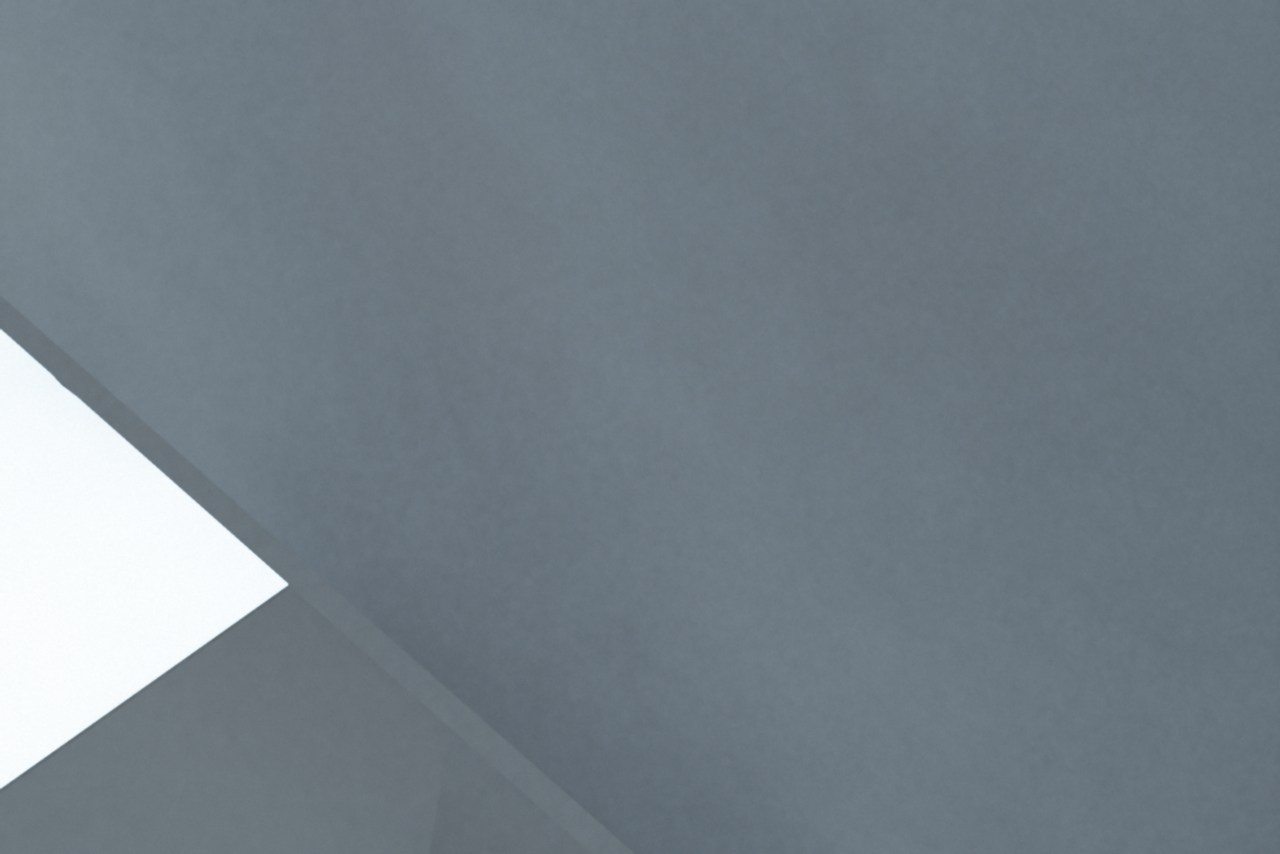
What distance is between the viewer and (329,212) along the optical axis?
600 millimetres

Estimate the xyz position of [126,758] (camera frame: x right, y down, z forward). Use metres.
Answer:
(-0.108, 0.070, 0.754)

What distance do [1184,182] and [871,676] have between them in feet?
0.427

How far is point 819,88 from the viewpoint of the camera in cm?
49.4

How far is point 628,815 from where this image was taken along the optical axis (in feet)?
2.078

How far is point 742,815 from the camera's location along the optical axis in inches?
23.87

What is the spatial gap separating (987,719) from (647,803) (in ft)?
0.330

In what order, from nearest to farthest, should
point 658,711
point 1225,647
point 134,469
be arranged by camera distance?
point 1225,647 → point 658,711 → point 134,469

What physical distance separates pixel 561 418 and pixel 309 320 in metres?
0.063

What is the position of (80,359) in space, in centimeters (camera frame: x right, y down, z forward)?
(-10.8, -1.3, 69.2)

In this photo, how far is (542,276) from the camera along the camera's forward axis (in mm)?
566

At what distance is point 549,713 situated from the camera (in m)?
0.634

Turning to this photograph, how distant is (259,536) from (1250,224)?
277mm

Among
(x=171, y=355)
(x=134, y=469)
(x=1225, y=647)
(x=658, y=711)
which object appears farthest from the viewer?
(x=134, y=469)

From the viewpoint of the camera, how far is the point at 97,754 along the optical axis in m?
0.754

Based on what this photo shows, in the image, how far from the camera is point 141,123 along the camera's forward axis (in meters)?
0.629

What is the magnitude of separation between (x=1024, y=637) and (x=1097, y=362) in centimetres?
5.8

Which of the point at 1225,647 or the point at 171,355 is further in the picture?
the point at 171,355

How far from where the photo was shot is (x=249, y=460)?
2.180 ft

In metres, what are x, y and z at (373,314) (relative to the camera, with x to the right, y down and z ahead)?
(-0.045, -0.019, 0.607)

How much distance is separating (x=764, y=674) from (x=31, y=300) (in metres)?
0.190

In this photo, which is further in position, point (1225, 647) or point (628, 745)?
point (628, 745)
